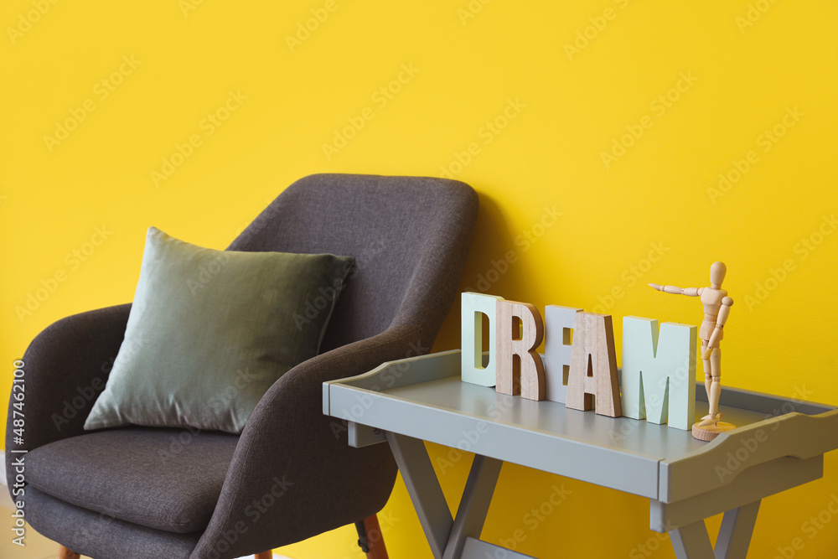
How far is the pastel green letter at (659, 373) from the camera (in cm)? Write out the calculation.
Endpoints: (656, 320), (656, 424)
Real size: about 15.3 cm
Apparent size = 424 - 320 = 104 px
Focal length: about 830 px
Distance from the camera = focal length * real size / apparent size = 830 * 15.3 / 104 = 122.1 cm
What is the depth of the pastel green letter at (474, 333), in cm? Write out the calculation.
Endpoints: (482, 293), (475, 384)
Real size: about 16.5 cm
Apparent size = sqrt((482 - 475)^2 + (384 - 293)^2) = 91 px
Distance from the camera = focal length * real size / apparent size = 830 * 16.5 / 91 = 150.5 cm
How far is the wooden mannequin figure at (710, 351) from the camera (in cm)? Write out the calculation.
Endpoints: (665, 285), (711, 440)
Real size: about 23.1 cm
Apparent size = sqrt((711 - 665)^2 + (440 - 285)^2) = 162 px
Distance from the camera = focal length * real size / apparent size = 830 * 23.1 / 162 = 118.4 cm
